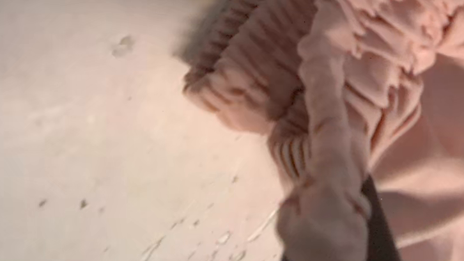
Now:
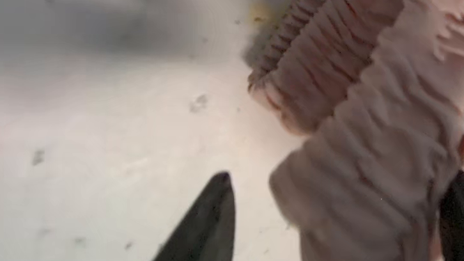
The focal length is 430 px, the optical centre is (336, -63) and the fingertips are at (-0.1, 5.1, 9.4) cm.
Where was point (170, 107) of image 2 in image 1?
[87, 49]
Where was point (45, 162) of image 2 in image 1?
out of view
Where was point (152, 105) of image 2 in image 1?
[63, 46]
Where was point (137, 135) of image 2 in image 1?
[46, 80]
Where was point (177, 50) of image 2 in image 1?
out of view
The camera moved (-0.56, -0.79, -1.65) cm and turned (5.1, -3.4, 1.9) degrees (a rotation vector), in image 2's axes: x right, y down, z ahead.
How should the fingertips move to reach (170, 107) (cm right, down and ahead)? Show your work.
Match in image 1: (87, 49)
Lens distortion: small
Corrected for the turn = (87, 49) rotated by (-5.1, 3.4, -1.9) degrees = (118, 94)
Disparity in x = 118 - 170 = -52 px
Pixels from centre = 118 - 336 = -218 px
Depth = (focal length * move right - pixels from centre * move ahead) / disparity = (430 * (-0.56) - (-218) * (-1.65)) / (-52) = (-240.8 - 359.7) / (-52) = -600.5 / (-52) = 11.5 cm
Right of the camera ≈ -4.4 cm
Down from the camera ≈ 4.3 cm
From the fingertips = (right, down, depth) - fingertips = (-4.4, 4.3, 11.5) - (-0.1, 5.1, 9.4) = (-4.3, -0.8, 2.1) cm
Between the fingers? no
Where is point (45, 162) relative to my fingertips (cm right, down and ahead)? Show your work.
Match in image 1: out of view, so can't triangulate
Estimated depth ≈ 10.1 cm
Right of the camera ≈ -6.8 cm
Down from the camera ≈ 4.9 cm
From the fingertips = (right, down, depth) - fingertips = (-6.8, 4.9, 10.1) - (-0.1, 5.1, 9.4) = (-6.7, -0.2, 0.7) cm
Between the fingers? no
